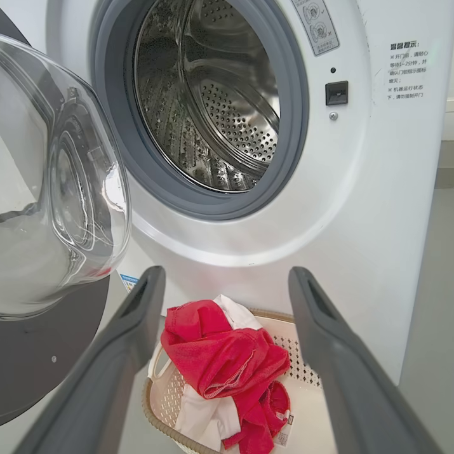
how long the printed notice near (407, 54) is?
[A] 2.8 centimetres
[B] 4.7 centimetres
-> [B]
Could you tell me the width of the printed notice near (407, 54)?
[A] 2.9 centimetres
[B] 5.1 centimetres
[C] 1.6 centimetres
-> [A]
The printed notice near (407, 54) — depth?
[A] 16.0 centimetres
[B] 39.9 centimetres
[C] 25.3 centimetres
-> [C]
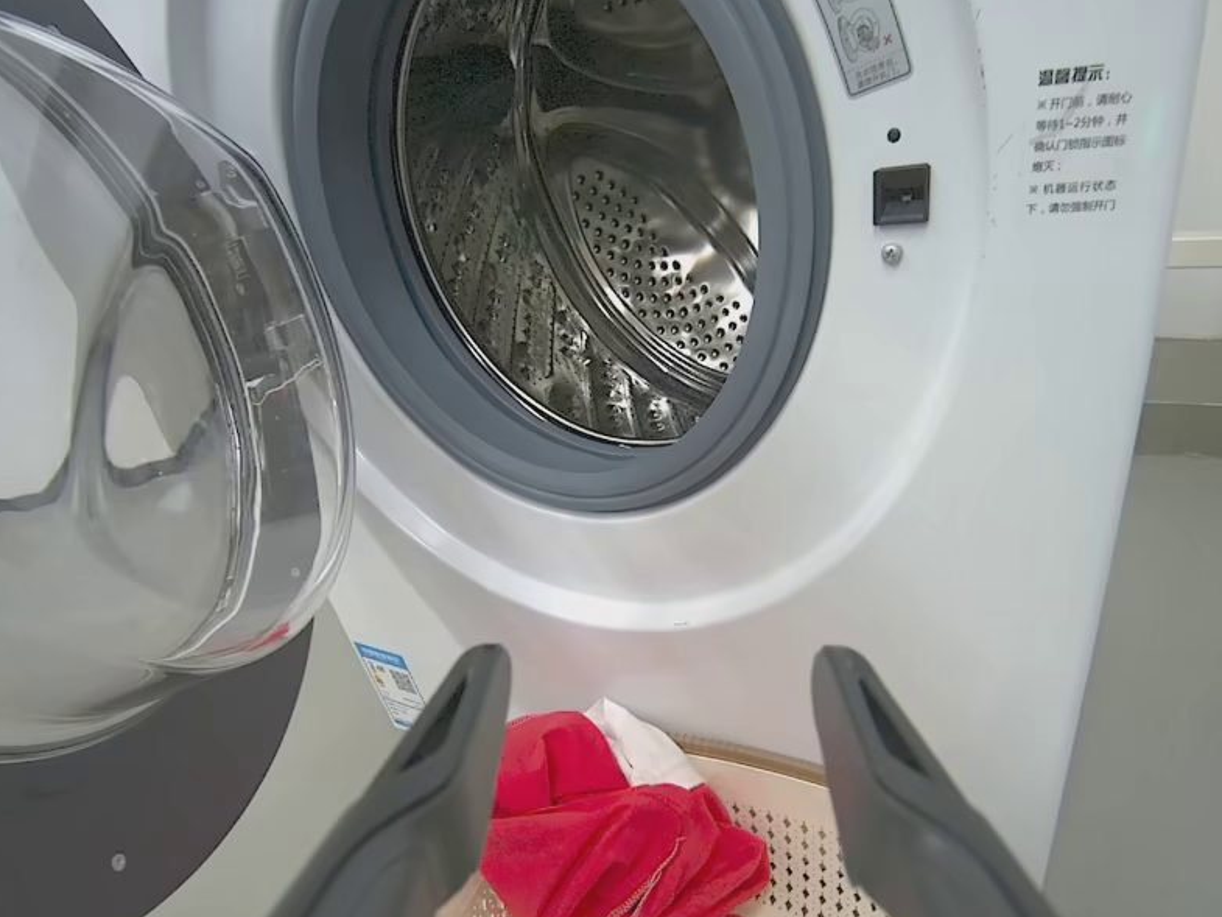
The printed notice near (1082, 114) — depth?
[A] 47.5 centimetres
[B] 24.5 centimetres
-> [B]
